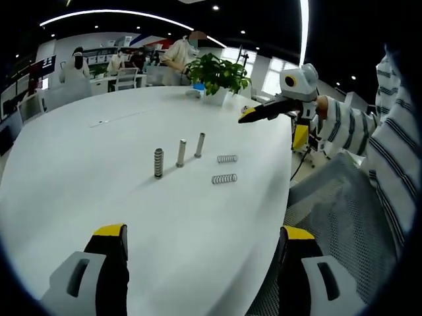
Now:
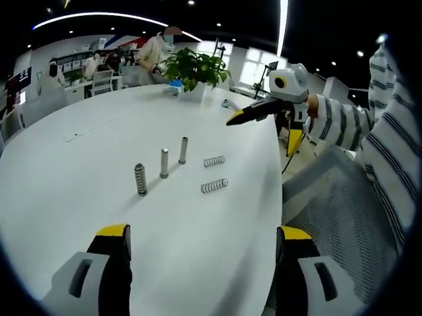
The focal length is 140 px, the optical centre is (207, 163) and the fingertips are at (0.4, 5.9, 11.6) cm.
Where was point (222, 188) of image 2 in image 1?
[231, 183]
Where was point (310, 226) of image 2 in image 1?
[312, 231]
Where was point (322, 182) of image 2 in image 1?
[326, 189]
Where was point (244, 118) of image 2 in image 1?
[255, 116]
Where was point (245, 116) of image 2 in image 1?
[257, 114]
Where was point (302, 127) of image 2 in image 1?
[309, 123]
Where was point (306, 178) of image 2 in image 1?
[312, 184]
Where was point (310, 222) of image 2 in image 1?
[311, 227]
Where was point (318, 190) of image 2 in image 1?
[322, 197]
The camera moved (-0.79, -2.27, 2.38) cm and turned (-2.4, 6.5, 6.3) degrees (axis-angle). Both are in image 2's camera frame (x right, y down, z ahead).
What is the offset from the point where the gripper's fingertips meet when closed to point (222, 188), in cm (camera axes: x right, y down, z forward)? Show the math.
Match in image 1: (231, 183)
Lens distortion: small
With the camera's turn undone = (231, 183) rotated by (2.4, -6.5, -6.3) degrees = (217, 175)
Disparity in y = 175 - 188 = -13 px
Pixels from centre = 175 - 163 = 12 px
Depth = (focal length × move down - pixels from centre × move ahead) / disparity = (140 × (-2.27) - 12 × 2.38) / (-13) = (-317.8 - 28.56) / (-13) = -346.36 / (-13) = 26.6 cm
Right of the camera = (x - centre x) × depth / focal length = (222 - 207) × 26.6 / 140 = 2.9 cm
Down from the camera = (y - centre y) × depth / focal length = (188 - 163) × 26.6 / 140 = 4.8 cm
Offset = (right, down, depth) - fingertips = (2.9, 4.8, 26.6) - (0.4, 5.9, 11.6) = (2.5, -1.1, 15.0) cm
Between the fingers? no
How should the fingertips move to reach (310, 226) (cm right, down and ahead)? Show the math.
Match in image 1: (312, 231)
Lens distortion: significant, but it mostly cancels in the depth
With the camera's turn undone = (312, 231) rotated by (2.4, -6.5, -6.3) degrees = (293, 209)
Disparity in x = 293 - 310 = -17 px
Pixels from centre = 293 - 207 = 86 px
Depth = (focal length × move right - pixels from centre × move ahead) / disparity = (140 × (-0.79) - 86 × 2.38) / (-17) = (-110.6 - 204.68) / (-17) = -315.28 / (-17) = 18.5 cm
Right of the camera ≈ 19.1 cm
Down from the camera ≈ 11.6 cm
Offset = (right, down, depth) - fingertips = (19.1, 11.6, 18.5) - (0.4, 5.9, 11.6) = (18.7, 5.7, 6.9) cm
Between the fingers? no
